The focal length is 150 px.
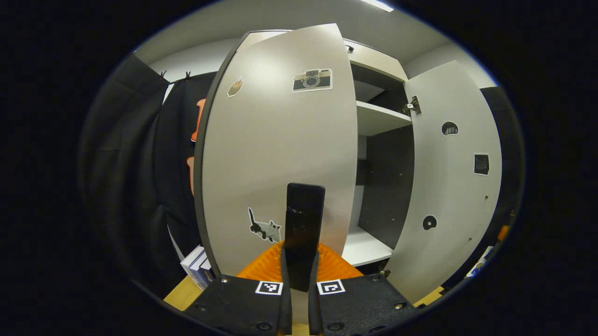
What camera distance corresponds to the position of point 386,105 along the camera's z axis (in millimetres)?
412

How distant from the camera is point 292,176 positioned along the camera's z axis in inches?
6.75

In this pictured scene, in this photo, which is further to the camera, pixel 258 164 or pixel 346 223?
pixel 258 164

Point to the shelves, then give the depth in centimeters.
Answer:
[378, 116], 31.8 centimeters

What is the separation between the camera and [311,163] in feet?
0.54

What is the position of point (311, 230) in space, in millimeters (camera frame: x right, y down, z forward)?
(11, 56, 112)

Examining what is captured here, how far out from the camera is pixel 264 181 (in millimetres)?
183

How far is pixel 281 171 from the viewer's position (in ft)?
0.58

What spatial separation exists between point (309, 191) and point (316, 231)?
0.124 ft

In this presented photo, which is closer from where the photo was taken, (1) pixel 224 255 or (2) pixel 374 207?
(1) pixel 224 255

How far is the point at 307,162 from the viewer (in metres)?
0.17

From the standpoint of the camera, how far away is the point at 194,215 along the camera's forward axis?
68.0 cm

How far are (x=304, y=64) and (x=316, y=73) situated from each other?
0.101 feet

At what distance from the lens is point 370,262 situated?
0.32m

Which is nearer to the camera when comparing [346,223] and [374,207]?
[346,223]

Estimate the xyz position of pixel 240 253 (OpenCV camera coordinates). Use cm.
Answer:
(-9.6, 15.8, 19.8)

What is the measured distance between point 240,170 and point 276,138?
0.231 ft

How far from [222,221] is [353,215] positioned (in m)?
0.56
